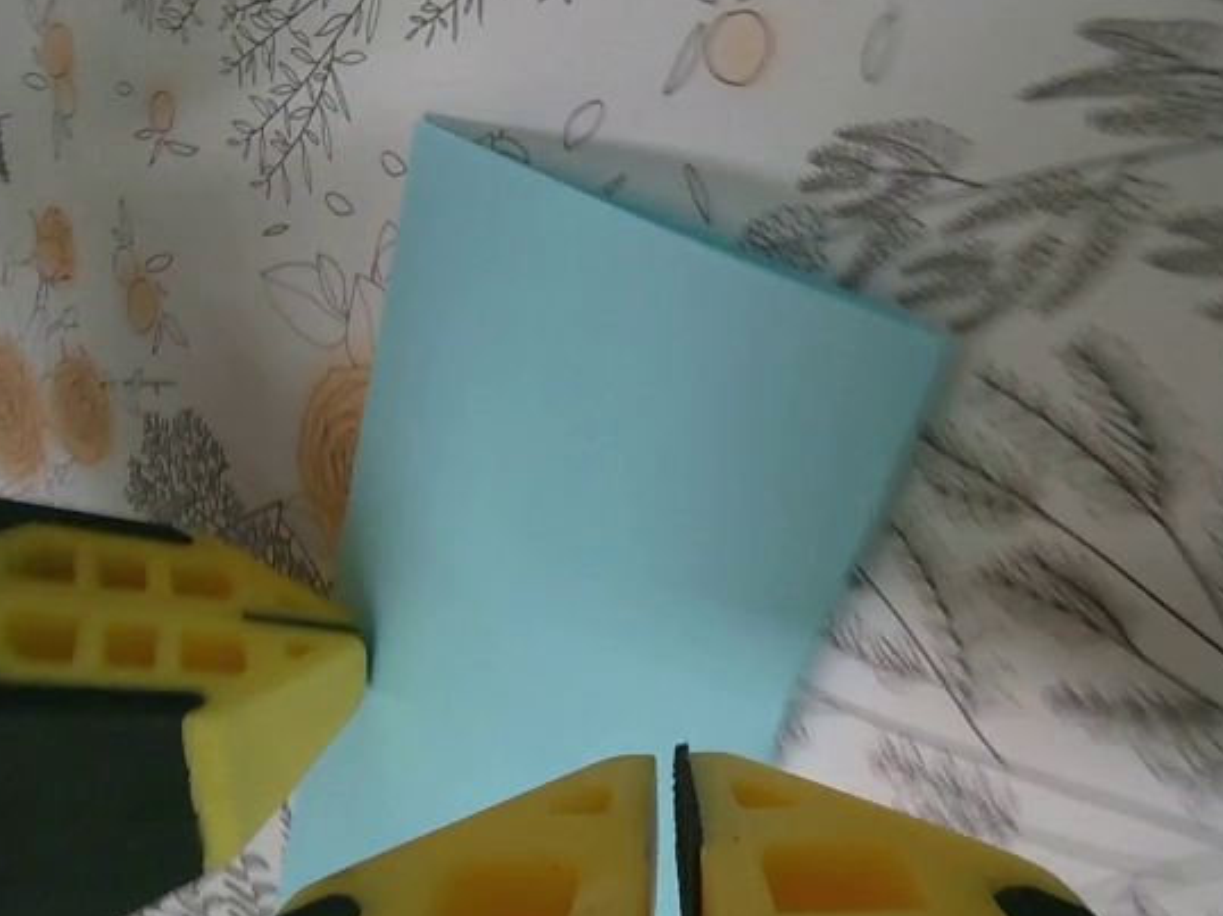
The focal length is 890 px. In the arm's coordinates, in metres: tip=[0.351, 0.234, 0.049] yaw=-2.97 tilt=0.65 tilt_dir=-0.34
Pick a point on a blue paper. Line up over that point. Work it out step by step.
Blue paper: pixel (637, 432)
Spot straight below the gripper: (808, 682)
Gap right in the image ≈ -0.025 m
Gap up in the image ≈ 0.034 m
Image right, in the arm's axes = (cos(yaw), sin(yaw)) = (cos(-2.97), sin(-2.97)) = (-0.985, -0.171)
Image up, in the arm's axes = (-sin(yaw), cos(yaw)) = (0.171, -0.985)
Move = gap right · image right + gap up · image up = -0.025 · (-0.985, -0.171) + 0.034 · (0.171, -0.985) = (0.030, -0.029) m
Goal = tip + move = (0.351, 0.234) + (0.030, -0.029) = (0.381, 0.205) m
Length of the move = √(0.030² + (-0.029)²) = 0.042 m
Lined up before the move (within 0.02 m)? 0.042 ≥ 0.02, so no
